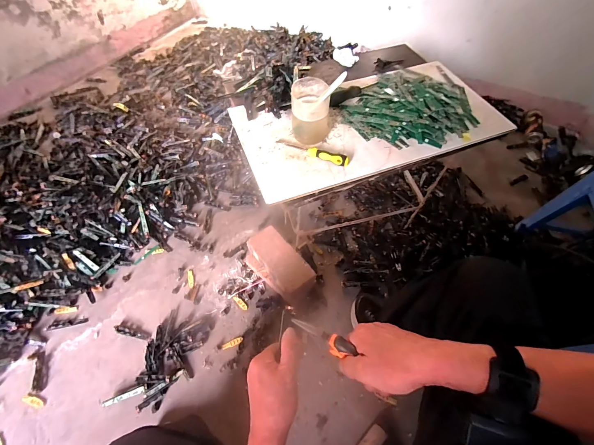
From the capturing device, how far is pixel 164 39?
60.76 inches

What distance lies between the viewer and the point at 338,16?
1.36m

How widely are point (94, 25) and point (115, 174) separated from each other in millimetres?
803

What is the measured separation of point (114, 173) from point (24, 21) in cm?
70.1

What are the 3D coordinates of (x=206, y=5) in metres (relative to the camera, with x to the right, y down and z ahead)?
(-0.516, -1.239, 1.590)

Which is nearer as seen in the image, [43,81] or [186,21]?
[43,81]

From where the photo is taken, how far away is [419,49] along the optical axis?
124.6cm

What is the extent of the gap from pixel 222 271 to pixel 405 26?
1286 millimetres

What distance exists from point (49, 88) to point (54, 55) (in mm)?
143

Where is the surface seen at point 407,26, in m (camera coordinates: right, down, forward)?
(0.484, -0.857, 1.212)

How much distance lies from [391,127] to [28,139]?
1.38m

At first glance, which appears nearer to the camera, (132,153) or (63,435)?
(63,435)

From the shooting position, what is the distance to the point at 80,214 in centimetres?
85.7

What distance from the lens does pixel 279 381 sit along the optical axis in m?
0.32

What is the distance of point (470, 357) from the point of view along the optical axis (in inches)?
10.22

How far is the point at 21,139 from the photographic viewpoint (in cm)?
110.4

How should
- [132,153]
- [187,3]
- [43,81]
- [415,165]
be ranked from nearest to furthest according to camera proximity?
[415,165] < [132,153] < [43,81] < [187,3]

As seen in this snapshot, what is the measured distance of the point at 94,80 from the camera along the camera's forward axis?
4.282ft

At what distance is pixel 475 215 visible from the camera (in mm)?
804

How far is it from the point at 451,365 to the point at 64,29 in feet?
5.66

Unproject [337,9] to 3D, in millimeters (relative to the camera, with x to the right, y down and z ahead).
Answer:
(196, -1035, 1350)

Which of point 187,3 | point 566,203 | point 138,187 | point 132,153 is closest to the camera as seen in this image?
point 566,203
